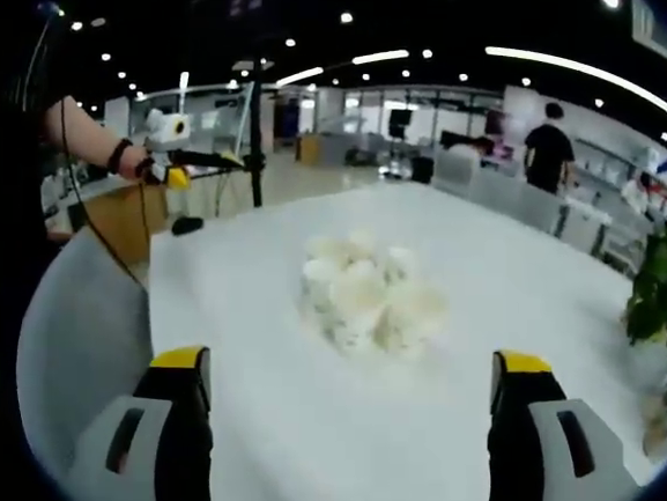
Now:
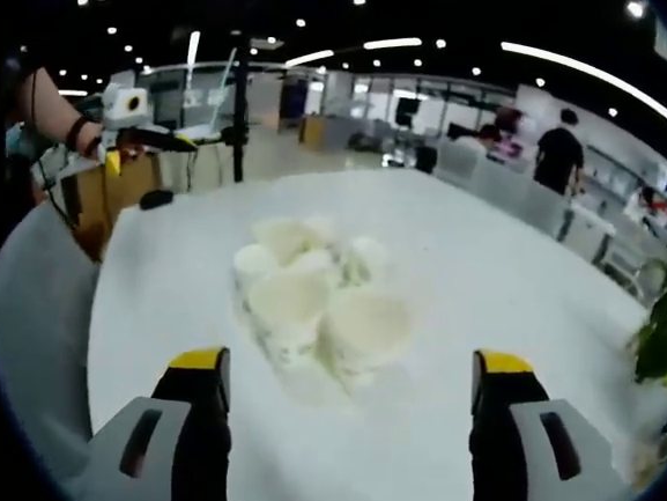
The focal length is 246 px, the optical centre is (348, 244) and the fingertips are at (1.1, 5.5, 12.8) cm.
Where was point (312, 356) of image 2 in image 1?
[372, 339]
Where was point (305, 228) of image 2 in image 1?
[349, 243]
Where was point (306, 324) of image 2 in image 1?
[374, 311]
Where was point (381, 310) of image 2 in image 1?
[425, 295]
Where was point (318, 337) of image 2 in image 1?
[380, 322]
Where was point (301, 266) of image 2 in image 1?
[355, 272]
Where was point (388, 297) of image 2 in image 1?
[429, 288]
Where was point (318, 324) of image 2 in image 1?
[382, 311]
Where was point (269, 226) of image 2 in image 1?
[321, 243]
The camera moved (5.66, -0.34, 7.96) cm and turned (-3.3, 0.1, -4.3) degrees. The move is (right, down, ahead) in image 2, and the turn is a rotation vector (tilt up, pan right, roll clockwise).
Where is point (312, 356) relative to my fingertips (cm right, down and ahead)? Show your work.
Same point in image 1: (372, 339)
Lens distortion: too large to triangulate
Depth by eye ≈ 22.6 cm
Right of the camera ≈ -3.6 cm
Down from the camera ≈ 11.2 cm
From the fingertips = (right, down, depth) - fingertips = (-3.6, 11.2, 22.6) - (1.1, 5.5, 12.8) = (-4.7, 5.7, 9.8) cm
Between the fingers? no
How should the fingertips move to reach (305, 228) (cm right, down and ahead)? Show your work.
Same point in image 1: (349, 243)
Lens distortion: small
With the camera's turn undone = (349, 243) rotated by (3.3, -0.1, 4.3) degrees = (349, 229)
Disparity in x = 349 - 305 = 44 px
Pixels from centre = 349 - 348 = 1 px
Depth = (focal length · move right - pixels from centre · move ahead) / disparity = (246 · 5.66 - 1 · 7.96) / 44 = (1392.36 - 7.96) / 44 = 1384.4 / 44 = 31.5 cm
Right of the camera = (x - centre x) · depth / focal length = (305 - 348) · 31.5 / 246 = -5.5 cm
Down from the camera = (y - centre y) · depth / focal length = (228 - 244) · 31.5 / 246 = -2.0 cm
From the fingertips = (right, down, depth) - fingertips = (-5.5, -2.0, 31.5) - (1.1, 5.5, 12.8) = (-6.6, -7.5, 18.7) cm
Between the fingers? no
